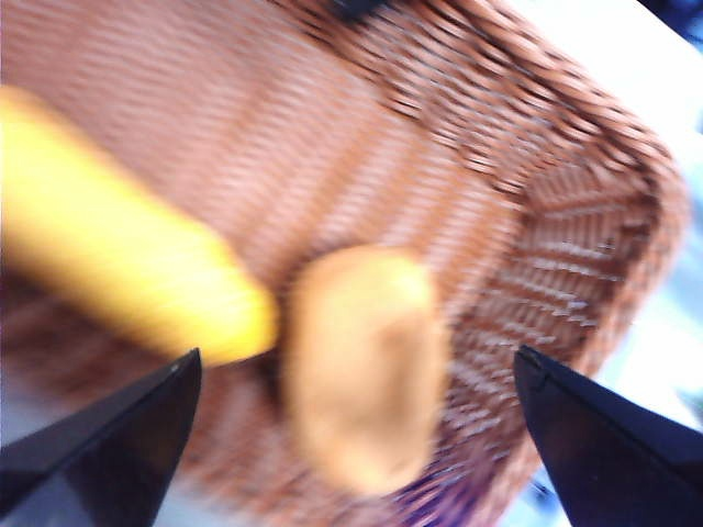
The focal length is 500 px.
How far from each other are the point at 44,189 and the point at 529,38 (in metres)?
0.194

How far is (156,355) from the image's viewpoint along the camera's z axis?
0.756 ft

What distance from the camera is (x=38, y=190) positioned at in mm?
178

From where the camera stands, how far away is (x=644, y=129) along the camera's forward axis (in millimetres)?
217

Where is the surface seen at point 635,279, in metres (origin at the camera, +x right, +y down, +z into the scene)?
(0.119, 0.007, 0.217)

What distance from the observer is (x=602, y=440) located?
0.292ft

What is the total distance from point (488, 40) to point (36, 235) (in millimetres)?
191

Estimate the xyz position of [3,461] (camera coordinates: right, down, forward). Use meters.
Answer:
(-0.056, 0.031, 0.079)

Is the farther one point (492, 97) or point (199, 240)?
point (492, 97)

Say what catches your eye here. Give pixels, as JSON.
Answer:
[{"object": "potato", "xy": [368, 362]}]

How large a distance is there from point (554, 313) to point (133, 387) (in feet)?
0.617

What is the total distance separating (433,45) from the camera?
21.7 cm

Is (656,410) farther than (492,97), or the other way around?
(656,410)

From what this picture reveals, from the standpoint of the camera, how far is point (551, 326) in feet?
0.760

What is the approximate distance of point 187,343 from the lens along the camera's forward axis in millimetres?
200

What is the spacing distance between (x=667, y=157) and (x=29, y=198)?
0.842 feet

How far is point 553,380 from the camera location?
4.29 inches

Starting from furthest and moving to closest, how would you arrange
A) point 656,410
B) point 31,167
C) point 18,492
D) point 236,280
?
1. point 656,410
2. point 236,280
3. point 31,167
4. point 18,492
